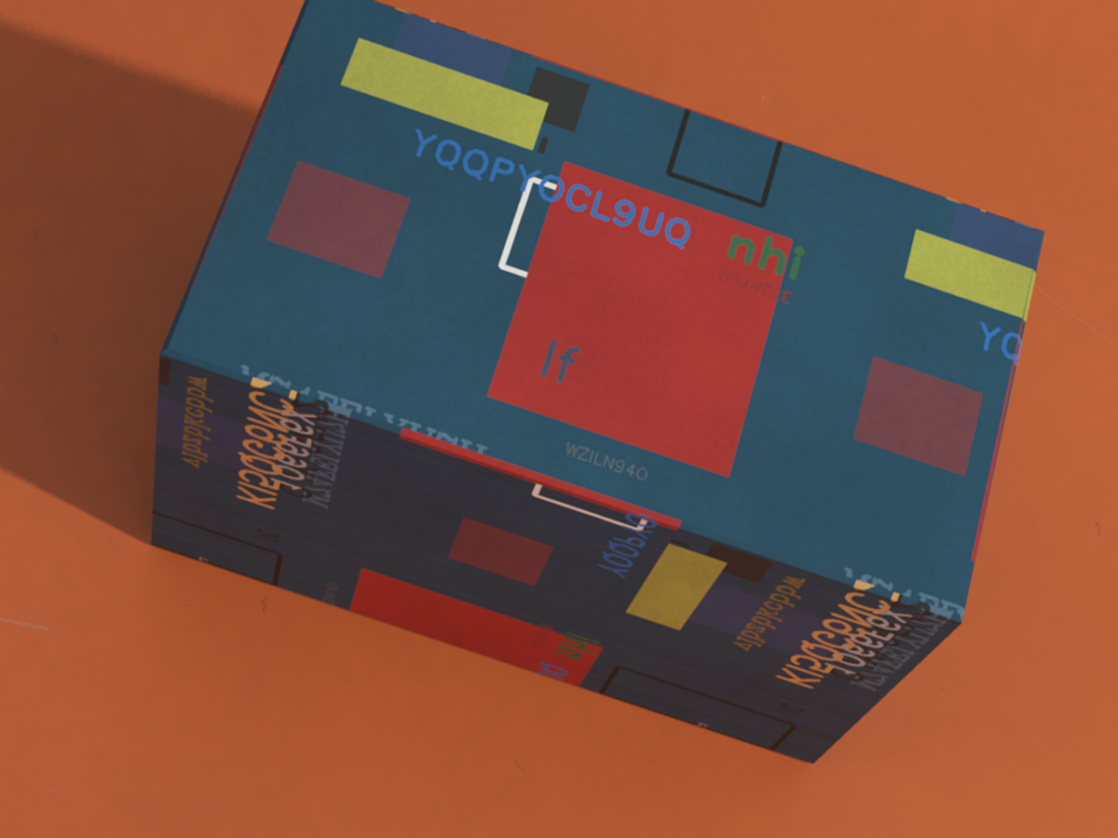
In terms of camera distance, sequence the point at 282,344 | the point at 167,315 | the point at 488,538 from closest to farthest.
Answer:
the point at 282,344 → the point at 488,538 → the point at 167,315

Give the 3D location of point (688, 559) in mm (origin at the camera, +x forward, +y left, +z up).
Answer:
(323, -19, -20)

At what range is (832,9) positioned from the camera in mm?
450

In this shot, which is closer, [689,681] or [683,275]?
[683,275]

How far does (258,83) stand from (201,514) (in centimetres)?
9.8

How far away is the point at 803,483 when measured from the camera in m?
0.320

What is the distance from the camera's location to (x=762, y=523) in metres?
0.316

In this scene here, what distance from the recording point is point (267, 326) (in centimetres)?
31.5

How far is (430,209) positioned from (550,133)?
0.075ft

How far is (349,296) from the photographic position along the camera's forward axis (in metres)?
0.319

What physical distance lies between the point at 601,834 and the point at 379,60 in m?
0.132

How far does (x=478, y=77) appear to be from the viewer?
0.338 metres

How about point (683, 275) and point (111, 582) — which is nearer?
point (683, 275)

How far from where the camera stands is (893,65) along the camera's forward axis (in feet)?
1.467

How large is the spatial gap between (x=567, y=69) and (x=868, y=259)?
0.054 metres

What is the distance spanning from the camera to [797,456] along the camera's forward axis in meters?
0.322

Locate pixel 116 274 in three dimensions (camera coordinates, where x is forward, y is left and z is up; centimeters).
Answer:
(39.8, 7.8, 2.6)

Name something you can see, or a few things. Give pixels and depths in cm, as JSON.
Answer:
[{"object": "box", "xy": [589, 381], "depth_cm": 32.0}]
